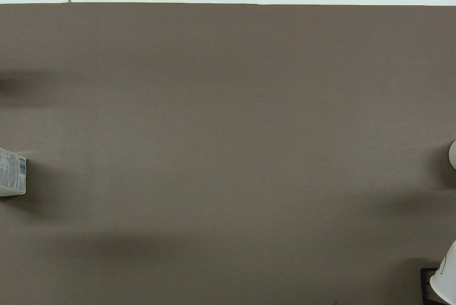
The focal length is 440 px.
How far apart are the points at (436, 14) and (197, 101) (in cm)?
51.2
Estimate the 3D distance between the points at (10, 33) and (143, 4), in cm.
27.1
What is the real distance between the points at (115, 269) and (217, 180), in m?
0.26
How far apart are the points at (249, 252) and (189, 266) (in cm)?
11.7
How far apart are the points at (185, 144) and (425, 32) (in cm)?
53.2
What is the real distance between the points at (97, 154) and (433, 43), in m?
0.70
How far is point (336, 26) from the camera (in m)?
0.89
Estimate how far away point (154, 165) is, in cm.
86.6
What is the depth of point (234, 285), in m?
0.84
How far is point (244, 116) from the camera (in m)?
0.88
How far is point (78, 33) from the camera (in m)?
0.89
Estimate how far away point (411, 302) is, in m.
0.84
